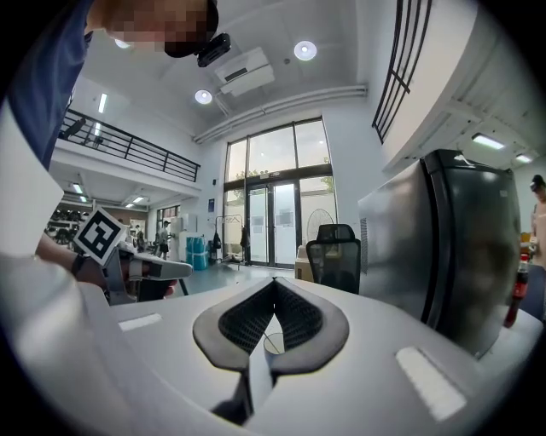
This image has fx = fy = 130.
What is the distance between the camera and pixel (204, 189), in meters?
4.29 m from the camera.

What is the distance between the camera and pixel (357, 175), in meters?
2.50 m from the camera.

What is the distance between the camera and pixel (223, 195), in meters?
4.23 m from the camera.

